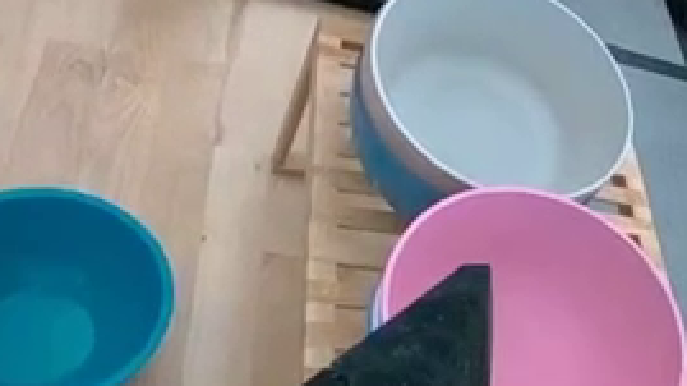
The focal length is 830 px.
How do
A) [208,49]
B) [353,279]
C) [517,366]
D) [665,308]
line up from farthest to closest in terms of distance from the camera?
[208,49], [353,279], [517,366], [665,308]

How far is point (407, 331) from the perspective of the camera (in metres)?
0.084

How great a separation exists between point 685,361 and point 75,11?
610 mm

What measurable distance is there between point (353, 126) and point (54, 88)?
12.87 inches

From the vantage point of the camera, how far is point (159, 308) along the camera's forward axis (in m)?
0.570

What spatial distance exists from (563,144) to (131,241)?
0.971 ft

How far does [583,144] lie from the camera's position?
0.515 m

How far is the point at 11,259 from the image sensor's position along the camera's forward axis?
0.608 metres

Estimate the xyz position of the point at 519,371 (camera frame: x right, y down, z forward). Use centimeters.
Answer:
(9.1, 9.2, 42.1)

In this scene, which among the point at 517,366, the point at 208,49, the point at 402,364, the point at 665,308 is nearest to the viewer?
the point at 402,364

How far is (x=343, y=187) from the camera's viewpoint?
0.528m

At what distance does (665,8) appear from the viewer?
259.1 centimetres

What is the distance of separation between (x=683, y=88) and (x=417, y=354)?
8.310 feet

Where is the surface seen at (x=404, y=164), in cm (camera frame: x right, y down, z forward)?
(3.5, -1.6, 45.9)

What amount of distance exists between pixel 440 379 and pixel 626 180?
56.6cm

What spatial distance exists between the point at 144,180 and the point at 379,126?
0.290m

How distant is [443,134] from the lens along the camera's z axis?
1.733ft

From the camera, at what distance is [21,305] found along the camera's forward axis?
0.613 meters

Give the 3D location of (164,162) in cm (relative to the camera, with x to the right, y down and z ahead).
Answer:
(-13.8, -2.6, 70.9)

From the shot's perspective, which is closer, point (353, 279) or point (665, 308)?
point (665, 308)

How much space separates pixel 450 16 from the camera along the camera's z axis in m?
0.532

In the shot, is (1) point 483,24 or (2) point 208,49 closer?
(1) point 483,24

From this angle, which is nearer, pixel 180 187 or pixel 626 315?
pixel 626 315
